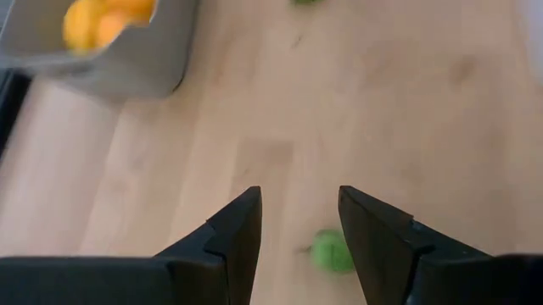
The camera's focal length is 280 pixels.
To point right at the green pepper at (x=330, y=251), I need to shift 25 mm to the right and 60 mm down.
Looking down the gripper's axis, the fingertips are behind the green pepper at (x=330, y=251) by 45 mm.
